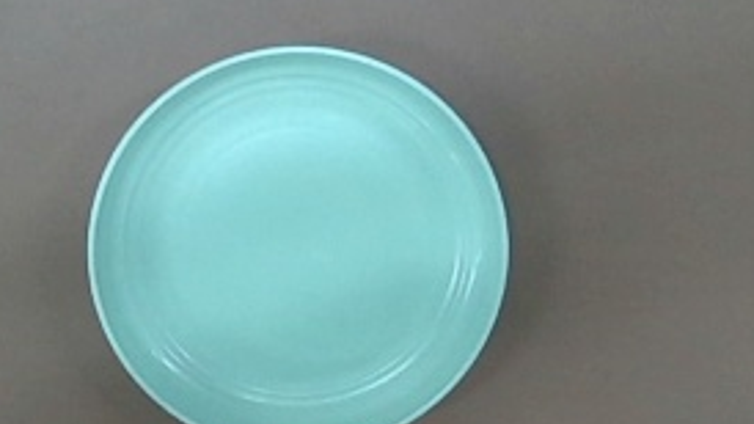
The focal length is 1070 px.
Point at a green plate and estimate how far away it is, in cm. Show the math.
Location: (301, 246)
Endpoints: (89, 250), (507, 250)
Apparent span = 507 - 89 = 418 px
Actual span: about 19.8 cm
Distance = focal length * actual span / apparent span = 1070 * 19.8 / 418 = 50.7 cm
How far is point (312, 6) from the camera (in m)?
0.50
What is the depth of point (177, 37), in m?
0.50
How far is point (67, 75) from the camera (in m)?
0.50
